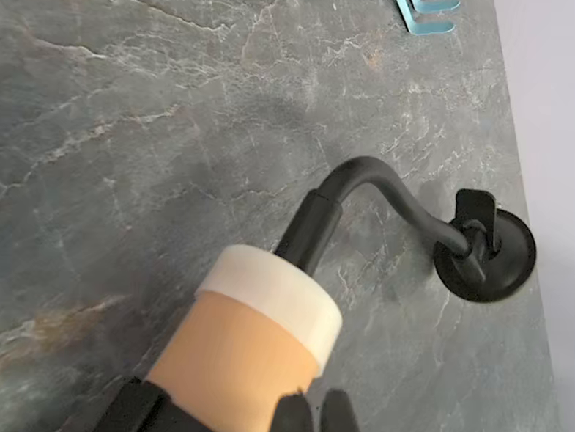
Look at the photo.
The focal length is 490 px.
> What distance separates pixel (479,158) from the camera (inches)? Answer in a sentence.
Its depth is about 17.8 inches.
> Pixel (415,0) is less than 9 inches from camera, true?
no
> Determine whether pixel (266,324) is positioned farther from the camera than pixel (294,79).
no
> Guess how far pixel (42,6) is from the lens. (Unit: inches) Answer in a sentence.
Its depth is about 6.1 inches.
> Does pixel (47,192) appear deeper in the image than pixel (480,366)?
no
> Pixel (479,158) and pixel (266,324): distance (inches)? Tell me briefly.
Estimated: 15.1 inches.
